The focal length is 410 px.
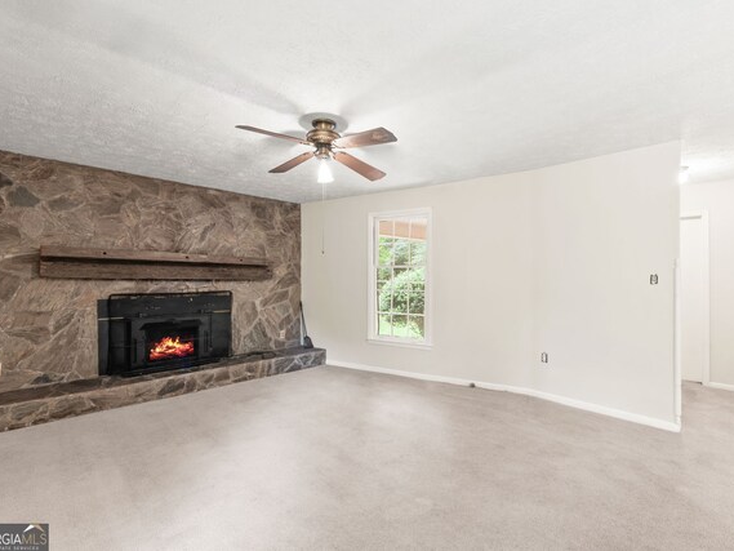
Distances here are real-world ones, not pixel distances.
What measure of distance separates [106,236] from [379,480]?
3.88m

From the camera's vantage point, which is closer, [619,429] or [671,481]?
[671,481]

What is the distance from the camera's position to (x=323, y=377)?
5.28 meters

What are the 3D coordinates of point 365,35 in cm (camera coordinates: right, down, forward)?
(0, -115, 196)

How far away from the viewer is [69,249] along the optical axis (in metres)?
4.11

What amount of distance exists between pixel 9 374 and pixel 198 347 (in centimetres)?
177

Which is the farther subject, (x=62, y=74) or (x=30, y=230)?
(x=30, y=230)

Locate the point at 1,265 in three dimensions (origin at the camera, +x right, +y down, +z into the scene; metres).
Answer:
(-3.39, -0.10, 3.89)

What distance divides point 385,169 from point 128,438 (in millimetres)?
3398

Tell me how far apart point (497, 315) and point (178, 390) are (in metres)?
3.65

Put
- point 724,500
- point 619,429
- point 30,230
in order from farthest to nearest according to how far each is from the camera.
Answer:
point 30,230, point 619,429, point 724,500

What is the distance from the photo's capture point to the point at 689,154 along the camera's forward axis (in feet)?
12.1

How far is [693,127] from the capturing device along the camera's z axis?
3050 mm

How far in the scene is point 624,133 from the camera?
322 centimetres

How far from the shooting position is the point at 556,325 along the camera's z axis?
164 inches

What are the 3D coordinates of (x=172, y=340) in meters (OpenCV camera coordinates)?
(-2.34, 0.78, 4.97)

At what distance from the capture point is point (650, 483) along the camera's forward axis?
250 centimetres

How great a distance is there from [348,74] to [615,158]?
9.20 ft

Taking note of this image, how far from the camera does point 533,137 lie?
3355 millimetres

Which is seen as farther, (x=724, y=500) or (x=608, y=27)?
(x=724, y=500)

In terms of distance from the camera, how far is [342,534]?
2.04m

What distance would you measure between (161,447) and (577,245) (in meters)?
4.09

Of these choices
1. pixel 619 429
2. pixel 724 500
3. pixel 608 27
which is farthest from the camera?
pixel 619 429
